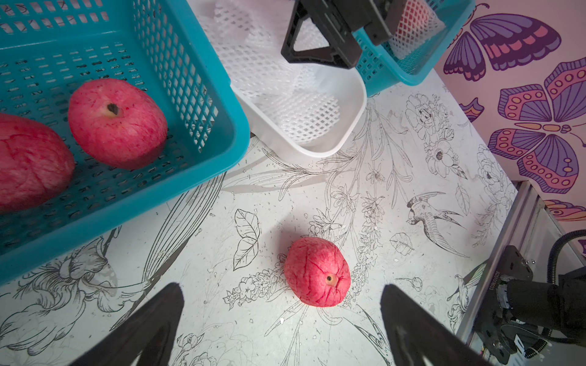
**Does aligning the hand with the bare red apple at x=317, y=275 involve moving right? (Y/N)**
Y

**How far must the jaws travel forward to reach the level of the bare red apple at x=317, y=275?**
3.1 in

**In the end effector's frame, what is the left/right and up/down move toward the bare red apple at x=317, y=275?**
right 1.3 in / down 3.3 in

